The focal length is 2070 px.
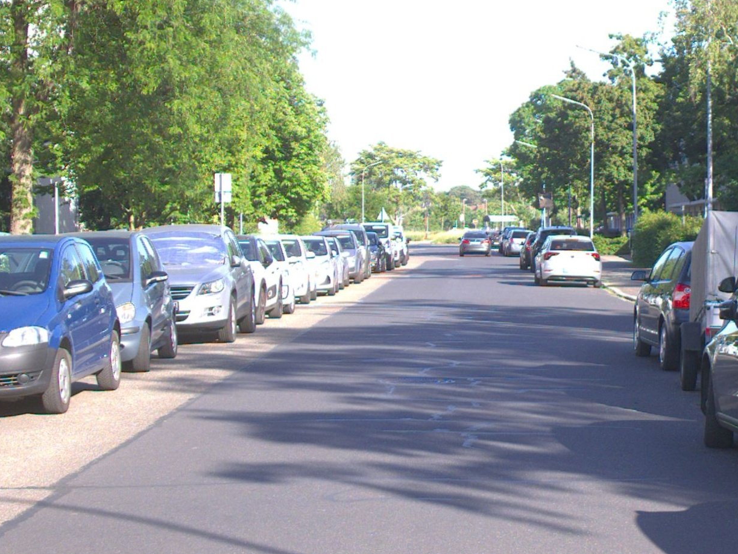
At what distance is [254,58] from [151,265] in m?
32.1

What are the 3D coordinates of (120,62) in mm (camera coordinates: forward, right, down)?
(63385, -7576, -6521)

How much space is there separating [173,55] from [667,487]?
4439 cm

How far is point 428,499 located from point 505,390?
25.8ft

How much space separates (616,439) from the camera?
15226 mm

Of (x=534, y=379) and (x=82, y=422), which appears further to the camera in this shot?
(x=534, y=379)

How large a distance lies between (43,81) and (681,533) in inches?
1926

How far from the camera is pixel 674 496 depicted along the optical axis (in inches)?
471

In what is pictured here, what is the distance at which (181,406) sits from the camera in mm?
18173

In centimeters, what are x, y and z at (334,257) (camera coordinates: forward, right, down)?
(4739, -79, -44)

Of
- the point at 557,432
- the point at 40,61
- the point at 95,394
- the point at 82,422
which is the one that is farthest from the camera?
the point at 40,61

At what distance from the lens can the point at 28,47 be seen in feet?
181

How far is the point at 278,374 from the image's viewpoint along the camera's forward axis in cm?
2167

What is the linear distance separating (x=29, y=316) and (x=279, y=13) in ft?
133

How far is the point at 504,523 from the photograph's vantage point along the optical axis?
35.1 ft

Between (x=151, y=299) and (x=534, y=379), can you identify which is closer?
(x=534, y=379)

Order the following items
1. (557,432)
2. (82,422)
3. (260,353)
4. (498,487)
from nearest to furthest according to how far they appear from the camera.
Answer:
(498,487)
(557,432)
(82,422)
(260,353)

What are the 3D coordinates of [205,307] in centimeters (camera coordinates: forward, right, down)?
(2779, -219, 41)

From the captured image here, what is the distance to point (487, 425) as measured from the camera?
1603 centimetres

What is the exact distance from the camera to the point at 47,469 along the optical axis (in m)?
13.7

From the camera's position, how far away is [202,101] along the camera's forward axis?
54.3 m

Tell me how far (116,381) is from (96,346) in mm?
3202

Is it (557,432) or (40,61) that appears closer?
(557,432)
